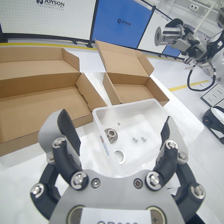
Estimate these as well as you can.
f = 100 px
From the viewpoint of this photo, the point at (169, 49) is 3.19 metres away.
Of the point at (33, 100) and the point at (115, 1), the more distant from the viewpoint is the point at (115, 1).
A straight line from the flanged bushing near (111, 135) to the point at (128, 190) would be 0.32 metres long.
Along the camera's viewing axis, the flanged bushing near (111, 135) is 0.38 metres out.
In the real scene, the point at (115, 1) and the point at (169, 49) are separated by 2.40 metres, point to point.
